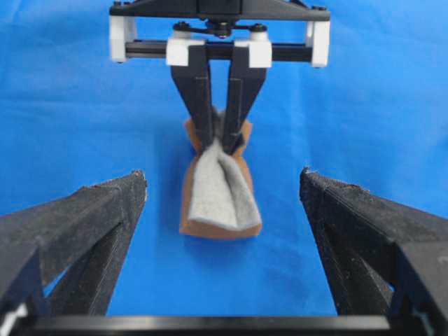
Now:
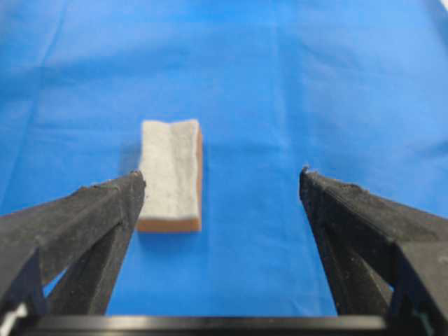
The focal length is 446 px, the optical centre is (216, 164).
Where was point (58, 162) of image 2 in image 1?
[31, 142]
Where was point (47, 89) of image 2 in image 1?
[19, 52]
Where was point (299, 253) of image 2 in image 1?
[313, 257]
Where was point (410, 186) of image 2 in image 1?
[443, 177]
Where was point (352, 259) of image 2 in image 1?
on the gripper
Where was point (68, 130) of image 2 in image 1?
[43, 102]
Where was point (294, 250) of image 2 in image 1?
[307, 254]
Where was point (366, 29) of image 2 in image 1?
out of view
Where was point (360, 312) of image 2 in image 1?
on the gripper
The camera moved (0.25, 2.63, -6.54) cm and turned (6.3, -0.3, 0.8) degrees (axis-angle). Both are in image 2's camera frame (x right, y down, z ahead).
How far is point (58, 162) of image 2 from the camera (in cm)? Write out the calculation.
Match in image 1: (31, 142)
Lens distortion: small
With the camera's turn undone = (31, 142) rotated by (-6.3, 0.3, -0.8) degrees = (34, 194)
Parallax in y = 194 - 162 = 32 px
Pixels from centre = 194 - 164 = 30 px
Depth = (focal length * move down - pixels from centre * move ahead) / parallax = (446 * 2.63 - 30 * (-6.54)) / 32 = (1172.98 - (-196.2)) / 32 = 1369.18 / 32 = 42.8 cm
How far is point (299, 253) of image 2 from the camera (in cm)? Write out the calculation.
Match in image 1: (313, 257)
Lens distortion: small
With the camera's turn undone = (313, 257) rotated by (-6.3, 0.3, -0.8) degrees = (320, 308)
Parallax in y = 308 - 253 = 55 px
Pixels from centre = 308 - 164 = 144 px
Depth = (focal length * move down - pixels from centre * move ahead) / parallax = (446 * 2.63 - 144 * (-6.54)) / 55 = (1172.98 - (-941.76)) / 55 = 2114.74 / 55 = 38.4 cm
